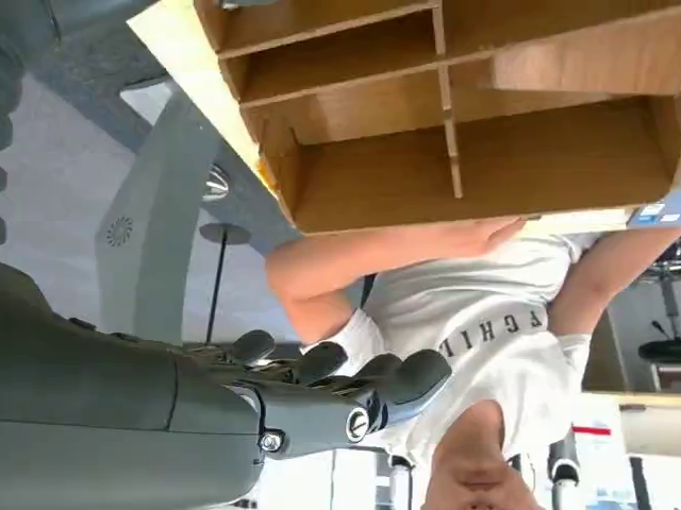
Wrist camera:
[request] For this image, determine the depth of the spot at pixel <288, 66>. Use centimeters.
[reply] Approximately 22.6 centimeters.
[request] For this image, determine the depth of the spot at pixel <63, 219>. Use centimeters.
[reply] Approximately 239.8 centimeters.
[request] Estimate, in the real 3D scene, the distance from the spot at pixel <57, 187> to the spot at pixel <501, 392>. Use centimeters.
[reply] Approximately 210.7 centimeters.
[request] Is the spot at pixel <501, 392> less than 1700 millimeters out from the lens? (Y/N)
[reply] Y.
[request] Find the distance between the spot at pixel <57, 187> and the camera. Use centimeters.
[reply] Approximately 206.1 centimeters.
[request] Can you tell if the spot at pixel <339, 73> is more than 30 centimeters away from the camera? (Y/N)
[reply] N.
